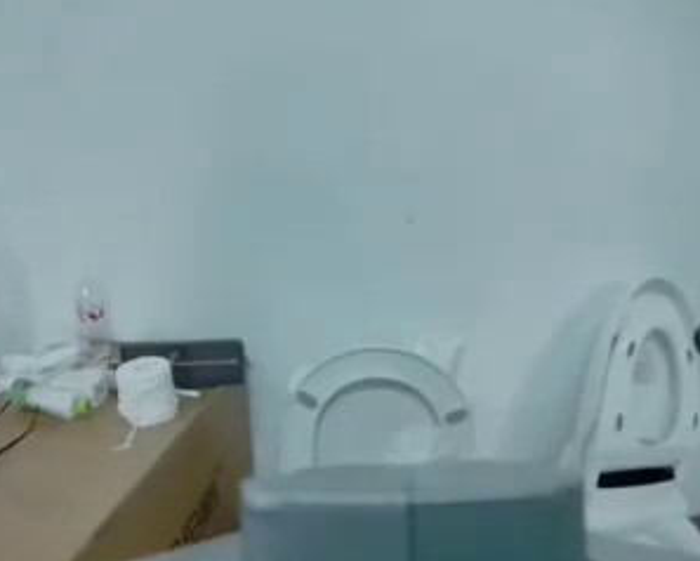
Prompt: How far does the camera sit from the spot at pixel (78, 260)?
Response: 38.2 inches

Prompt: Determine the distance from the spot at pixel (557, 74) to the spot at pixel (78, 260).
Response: 55.7 inches

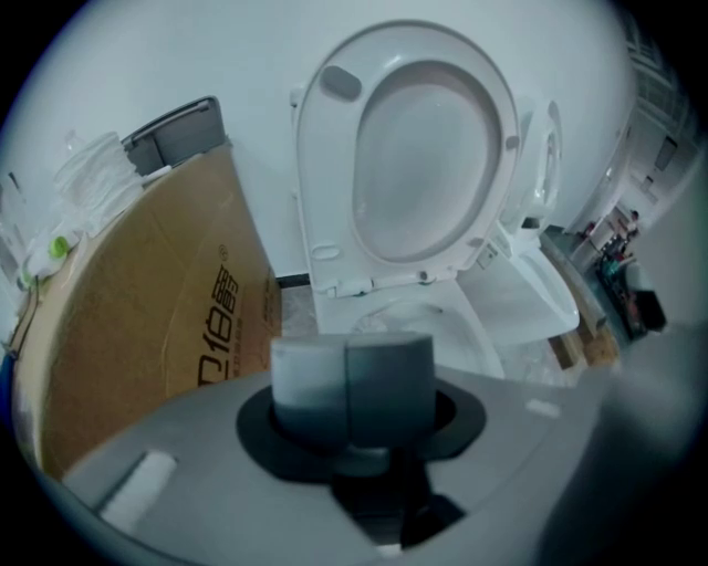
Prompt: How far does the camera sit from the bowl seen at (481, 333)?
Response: 12.5 inches

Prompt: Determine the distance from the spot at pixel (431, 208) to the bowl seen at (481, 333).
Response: 11.8 inches

